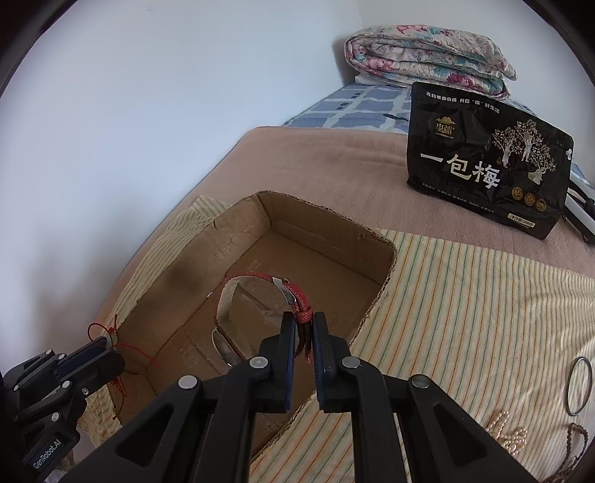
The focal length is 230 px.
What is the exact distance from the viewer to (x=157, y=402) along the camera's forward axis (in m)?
0.051

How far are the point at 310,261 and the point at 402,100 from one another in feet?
2.274

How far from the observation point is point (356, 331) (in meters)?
0.130

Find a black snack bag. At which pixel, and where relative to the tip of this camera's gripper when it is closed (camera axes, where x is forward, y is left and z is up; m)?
(483, 164), offset (0.063, -0.222, 0.151)

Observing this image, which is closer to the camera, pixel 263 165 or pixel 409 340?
pixel 409 340

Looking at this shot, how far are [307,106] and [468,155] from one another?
0.634 m

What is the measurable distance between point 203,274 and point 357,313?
16.2 cm

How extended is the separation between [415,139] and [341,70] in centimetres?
86.0

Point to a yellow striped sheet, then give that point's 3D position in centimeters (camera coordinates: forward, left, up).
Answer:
(483,298), at (16.8, -18.0, -3.8)

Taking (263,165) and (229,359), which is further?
(263,165)

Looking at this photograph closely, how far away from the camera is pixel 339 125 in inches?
18.92

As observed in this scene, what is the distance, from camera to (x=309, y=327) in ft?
0.380

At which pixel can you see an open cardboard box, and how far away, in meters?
(244,231), 0.251 meters

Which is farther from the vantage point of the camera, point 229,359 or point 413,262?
point 413,262

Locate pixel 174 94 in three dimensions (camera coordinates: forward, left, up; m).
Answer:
(0.304, 0.240, 0.315)

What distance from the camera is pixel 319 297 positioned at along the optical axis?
0.688ft

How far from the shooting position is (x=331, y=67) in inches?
27.00

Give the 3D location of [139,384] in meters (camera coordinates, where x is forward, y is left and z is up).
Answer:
(0.174, 0.173, -0.136)

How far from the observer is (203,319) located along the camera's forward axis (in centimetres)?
22.5

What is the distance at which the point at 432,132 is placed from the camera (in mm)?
212
